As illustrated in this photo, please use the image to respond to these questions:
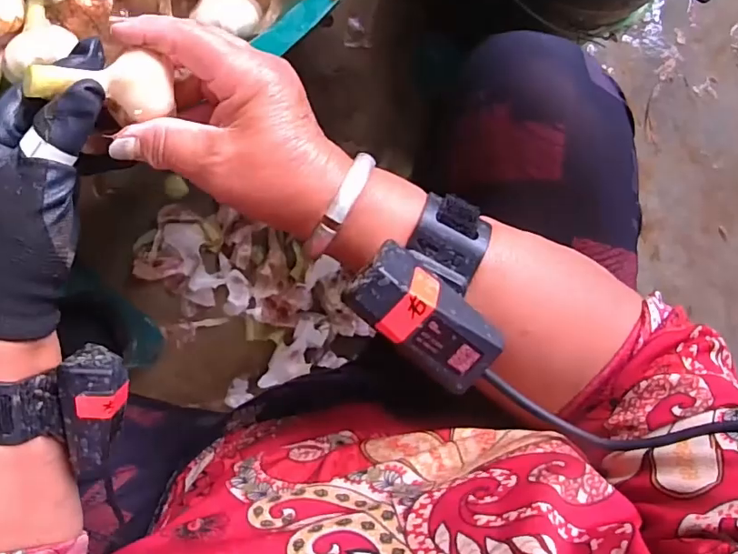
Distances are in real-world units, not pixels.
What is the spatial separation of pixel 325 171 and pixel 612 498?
193mm

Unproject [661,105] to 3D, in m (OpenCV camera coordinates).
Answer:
(0.464, -0.225, 0.747)

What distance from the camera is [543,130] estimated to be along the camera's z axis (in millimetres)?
283

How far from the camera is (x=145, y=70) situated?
0.776ft

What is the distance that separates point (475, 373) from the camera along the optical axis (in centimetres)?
23.8

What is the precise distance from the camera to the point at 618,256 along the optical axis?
309 millimetres

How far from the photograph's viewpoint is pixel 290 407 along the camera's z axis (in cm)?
37.0

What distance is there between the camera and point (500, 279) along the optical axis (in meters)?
0.26

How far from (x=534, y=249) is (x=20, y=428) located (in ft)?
0.89

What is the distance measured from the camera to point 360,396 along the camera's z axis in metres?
0.36

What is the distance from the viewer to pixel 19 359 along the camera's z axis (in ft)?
0.79

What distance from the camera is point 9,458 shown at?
0.24 metres

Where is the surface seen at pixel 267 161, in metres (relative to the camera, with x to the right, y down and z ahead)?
(-0.044, -0.050, 0.236)

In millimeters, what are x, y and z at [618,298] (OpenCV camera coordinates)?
(129, 17, 267)
